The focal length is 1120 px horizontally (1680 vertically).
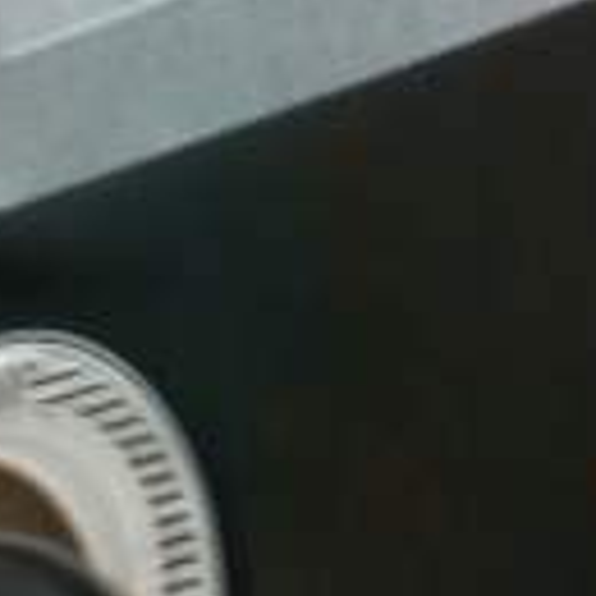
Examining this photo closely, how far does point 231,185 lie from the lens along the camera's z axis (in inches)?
18.18

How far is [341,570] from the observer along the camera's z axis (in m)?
0.462

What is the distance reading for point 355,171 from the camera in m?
0.463

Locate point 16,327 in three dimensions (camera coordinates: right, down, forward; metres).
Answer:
(-0.116, 0.008, 0.460)

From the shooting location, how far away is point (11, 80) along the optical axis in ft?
1.513

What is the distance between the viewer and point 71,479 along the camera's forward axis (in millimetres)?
374

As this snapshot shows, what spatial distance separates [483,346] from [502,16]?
0.296ft

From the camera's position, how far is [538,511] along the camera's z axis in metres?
0.463

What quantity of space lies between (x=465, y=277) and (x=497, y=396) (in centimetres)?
3.4

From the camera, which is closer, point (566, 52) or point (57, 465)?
point (57, 465)

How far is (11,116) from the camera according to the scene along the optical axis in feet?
1.512

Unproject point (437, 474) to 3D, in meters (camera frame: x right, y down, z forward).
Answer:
(0.056, 0.048, 0.462)

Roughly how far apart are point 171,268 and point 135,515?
7.3 cm

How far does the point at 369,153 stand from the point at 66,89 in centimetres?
12.7

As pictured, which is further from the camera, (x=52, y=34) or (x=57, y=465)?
(x=52, y=34)

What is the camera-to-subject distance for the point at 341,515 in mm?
462

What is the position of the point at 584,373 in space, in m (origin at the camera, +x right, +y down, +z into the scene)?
(0.115, 0.020, 0.463)

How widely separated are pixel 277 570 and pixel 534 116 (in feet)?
0.529

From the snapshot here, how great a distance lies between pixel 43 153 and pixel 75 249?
0.098ft

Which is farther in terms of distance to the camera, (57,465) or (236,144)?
(236,144)

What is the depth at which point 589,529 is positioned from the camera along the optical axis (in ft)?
1.518
